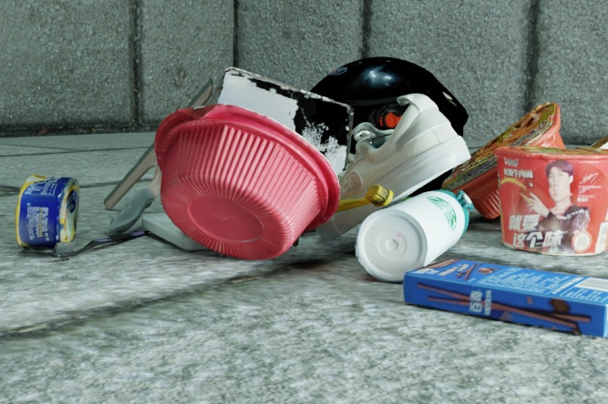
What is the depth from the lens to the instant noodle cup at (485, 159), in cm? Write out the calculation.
Opposite edges: (559, 105), (470, 198)
True span parallel to the image plane ≈ 16.6 cm
Span in the image = √((559 − 470)² + (198 − 105)²) = 129 px
Focal length ≈ 840 px
Depth = focal length × true span / span in the image = 840 × 16.6 / 129 = 108.1 cm
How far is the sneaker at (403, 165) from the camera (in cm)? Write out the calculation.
Opposite edges: (318, 229), (464, 140)
True span parallel to the image plane ≈ 17.8 cm
Span in the image = √((464 − 318)² + (229 − 140)²) = 171 px
Depth = focal length × true span / span in the image = 840 × 17.8 / 171 = 87.4 cm
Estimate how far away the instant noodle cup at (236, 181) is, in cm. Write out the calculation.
Opposite edges: (159, 187), (339, 185)
True span parallel to the image plane ≈ 17.3 cm
Span in the image = √((339 − 159)² + (187 − 185)²) = 180 px
Depth = focal length × true span / span in the image = 840 × 17.3 / 180 = 80.7 cm
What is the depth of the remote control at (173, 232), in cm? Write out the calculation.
Opposite edges: (142, 215), (206, 248)
True span parallel to the image plane ≈ 8.1 cm
Span in the image = √((206 − 142)² + (248 − 215)²) = 72 px
Depth = focal length × true span / span in the image = 840 × 8.1 / 72 = 94.5 cm
